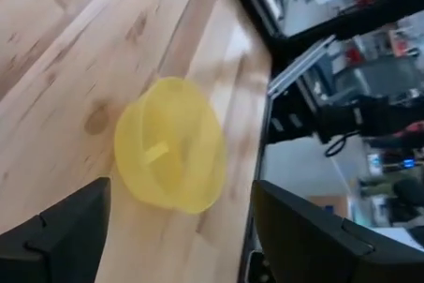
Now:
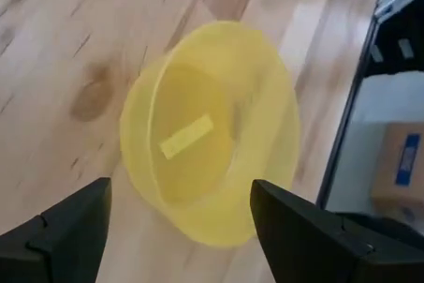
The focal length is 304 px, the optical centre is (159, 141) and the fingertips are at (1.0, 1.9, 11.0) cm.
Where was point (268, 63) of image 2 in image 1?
[202, 111]
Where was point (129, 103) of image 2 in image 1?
[120, 124]
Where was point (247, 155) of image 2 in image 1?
[194, 174]
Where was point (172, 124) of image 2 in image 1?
[148, 141]
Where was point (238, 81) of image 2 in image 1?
[184, 122]
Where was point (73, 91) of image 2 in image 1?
[85, 115]
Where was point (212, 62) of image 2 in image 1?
[167, 107]
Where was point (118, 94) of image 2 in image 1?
[111, 120]
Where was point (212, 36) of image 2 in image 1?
[169, 86]
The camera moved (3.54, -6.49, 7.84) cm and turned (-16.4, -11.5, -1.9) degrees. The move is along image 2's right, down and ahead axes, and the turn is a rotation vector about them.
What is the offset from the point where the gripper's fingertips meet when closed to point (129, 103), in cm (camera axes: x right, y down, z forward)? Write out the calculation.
Same point in image 1: (120, 124)
Lens distortion: small
Corrected for the turn = (120, 124) rotated by (16.4, 11.5, 1.9) degrees = (183, 32)
Parallax in y = 32 - 103 = -71 px
Pixels from centre = 32 - 141 = -109 px
Depth = (focal length * move down - pixels from centre * move ahead) / parallax = (304 * (-6.49) - (-109) * 7.84) / (-71) = (-1972.96 - (-854.56)) / (-71) = -1118.4 / (-71) = 15.8 cm
Right of the camera = (x - centre x) * depth / focal length = (129 - 159) * 15.8 / 304 = -1.6 cm
Down from the camera = (y - centre y) * depth / focal length = (103 - 141) * 15.8 / 304 = -2.0 cm
Offset = (right, down, depth) - fingertips = (-1.6, -2.0, 15.8) - (1.0, 1.9, 11.0) = (-2.6, -3.9, 4.8) cm
Is that point where the fingertips would close? no
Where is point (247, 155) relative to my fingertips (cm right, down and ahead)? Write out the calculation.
Same point in image 1: (194, 174)
Lens distortion: small
Corrected for the turn = (194, 174) rotated by (16.4, 11.5, 1.9) degrees = (260, 88)
Parallax in y = 88 - 155 = -67 px
Pixels from centre = 88 - 141 = -53 px
Depth = (focal length * move down - pixels from centre * move ahead) / parallax = (304 * (-6.49) - (-53) * 7.84) / (-67) = (-1972.96 - (-415.52)) / (-67) = -1557.44 / (-67) = 23.2 cm
Right of the camera = (x - centre x) * depth / focal length = (247 - 159) * 23.2 / 304 = 6.7 cm
Down from the camera = (y - centre y) * depth / focal length = (155 - 141) * 23.2 / 304 = 1.1 cm
Offset = (right, down, depth) - fingertips = (6.7, 1.1, 23.2) - (1.0, 1.9, 11.0) = (5.7, -0.8, 12.2) cm
Is that point where the fingertips would close? no
